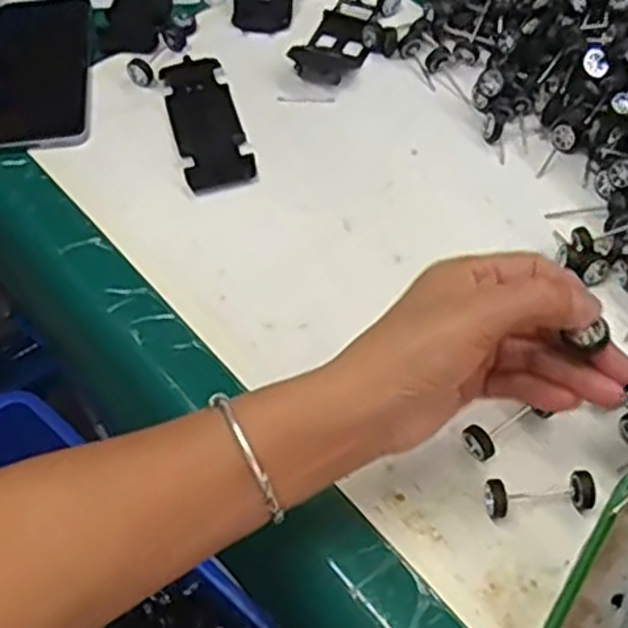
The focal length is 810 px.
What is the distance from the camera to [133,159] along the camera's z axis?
22.24 inches

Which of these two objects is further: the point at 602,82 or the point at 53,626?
the point at 602,82

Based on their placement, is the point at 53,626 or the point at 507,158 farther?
the point at 507,158

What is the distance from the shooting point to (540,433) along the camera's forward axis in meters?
0.441

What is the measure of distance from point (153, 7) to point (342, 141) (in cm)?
21.1

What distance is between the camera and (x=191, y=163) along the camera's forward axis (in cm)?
56.4

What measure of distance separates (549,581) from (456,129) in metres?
0.326

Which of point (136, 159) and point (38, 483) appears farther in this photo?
point (136, 159)

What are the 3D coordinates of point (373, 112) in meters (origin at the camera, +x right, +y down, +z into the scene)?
(0.043, -0.145, 0.601)

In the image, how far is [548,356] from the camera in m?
0.372

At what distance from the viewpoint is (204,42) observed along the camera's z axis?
639 mm

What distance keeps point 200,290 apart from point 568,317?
0.776 feet

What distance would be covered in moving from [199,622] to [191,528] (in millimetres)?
723

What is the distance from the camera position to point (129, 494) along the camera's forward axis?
332mm

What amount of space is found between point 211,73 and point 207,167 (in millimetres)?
94

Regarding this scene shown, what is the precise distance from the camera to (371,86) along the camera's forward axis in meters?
0.617

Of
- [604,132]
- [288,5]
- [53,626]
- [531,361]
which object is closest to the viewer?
[53,626]

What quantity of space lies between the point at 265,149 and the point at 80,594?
0.340 meters

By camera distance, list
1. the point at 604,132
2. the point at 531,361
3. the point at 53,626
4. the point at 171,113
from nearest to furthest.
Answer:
the point at 53,626 → the point at 531,361 → the point at 604,132 → the point at 171,113

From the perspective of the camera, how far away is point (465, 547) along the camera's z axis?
0.407m

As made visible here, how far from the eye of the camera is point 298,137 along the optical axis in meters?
0.580

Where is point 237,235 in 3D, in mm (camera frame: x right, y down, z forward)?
(-49, -50, 529)

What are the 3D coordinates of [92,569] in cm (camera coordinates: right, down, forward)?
(-9.0, 10.4, 32.4)
